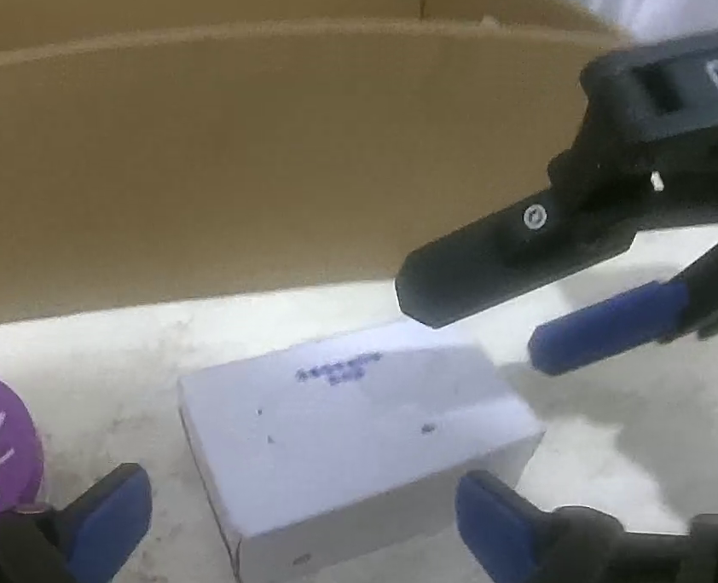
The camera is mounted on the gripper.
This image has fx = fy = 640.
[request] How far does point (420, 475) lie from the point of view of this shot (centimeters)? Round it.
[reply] 17 centimetres
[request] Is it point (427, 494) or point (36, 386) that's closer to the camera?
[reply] point (427, 494)
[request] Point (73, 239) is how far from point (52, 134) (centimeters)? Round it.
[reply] 5 centimetres
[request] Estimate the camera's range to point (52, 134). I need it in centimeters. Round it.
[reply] 21 centimetres
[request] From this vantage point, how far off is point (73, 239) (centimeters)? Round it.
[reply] 24 centimetres
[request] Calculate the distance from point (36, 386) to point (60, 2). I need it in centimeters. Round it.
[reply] 32 centimetres
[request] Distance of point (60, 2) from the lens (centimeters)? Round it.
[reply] 40 centimetres
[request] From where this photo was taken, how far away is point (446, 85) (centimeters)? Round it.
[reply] 23 centimetres
